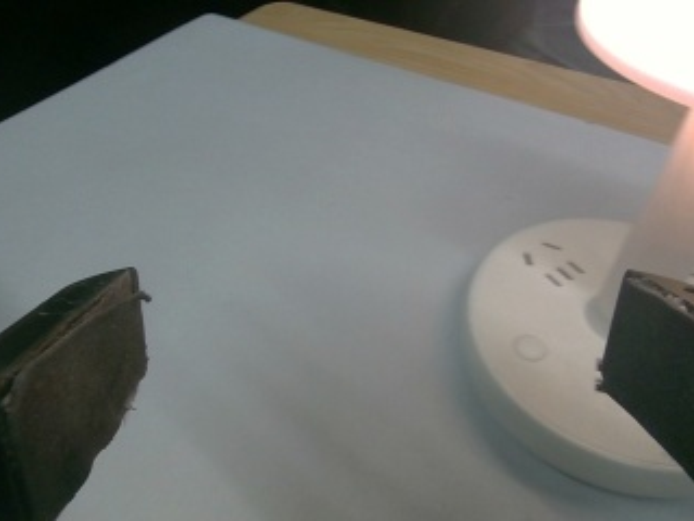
Input: Tell me the distance from the camera to the round button at (530, 350).
Output: 18.5 cm
Input: Tell me the distance from the camera to the point at (441, 55).
Output: 43.2 cm
Input: Tell me the distance from the camera to the point at (309, 144).
Output: 33.2 cm
Input: Tell me the distance from the camera to the point at (586, 176).
Output: 28.9 cm
Input: Tell me the distance from the camera to the point at (191, 291).
Output: 25.4 cm
Input: Tell me the distance from the camera to the point at (44, 235).
Output: 29.1 cm
Input: Which is nearer to us in this shot, the point at (489, 64) or the point at (688, 413)?
Output: the point at (688, 413)
Input: Roughly how far is the point at (586, 176) from the round button at (530, 350) in the actual scene?
Output: 15.3 cm
